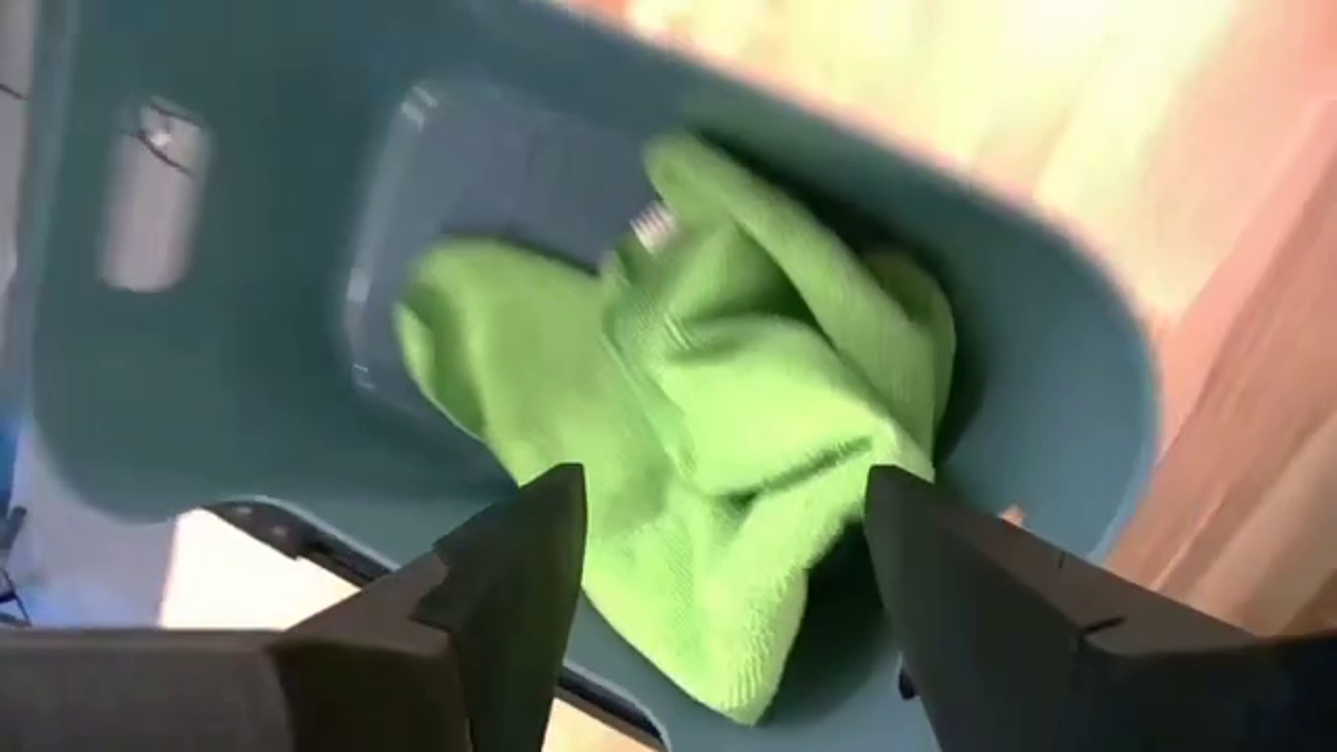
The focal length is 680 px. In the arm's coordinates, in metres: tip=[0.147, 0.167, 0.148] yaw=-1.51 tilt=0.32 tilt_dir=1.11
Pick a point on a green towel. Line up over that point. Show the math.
Green towel: pixel (759, 418)
Going straight down, the gripper lands at: (788, 403)
Error right in the picture: about -0.008 m
Error up in the picture: about -0.006 m
Picture right, in the arm's axes = (cos(yaw), sin(yaw)) = (cos(-1.51), sin(-1.51)) = (0.061, -0.998)
Picture up, in the arm's axes = (-sin(yaw), cos(yaw)) = (0.998, 0.061)
Move = error right * picture right + error up * picture up = -0.008 * (0.061, -0.998) + (-0.006) * (0.998, 0.061) = (-0.006, 0.008) m
Target = tip + move = (0.147, 0.167) + (-0.006, 0.008) = (0.141, 0.175) m
Distance to move = sqrt((-0.006)^2 + 0.008^2) = 0.010 m
Lined up already (within 0.02 m)? 0.010 < 0.02, so yes
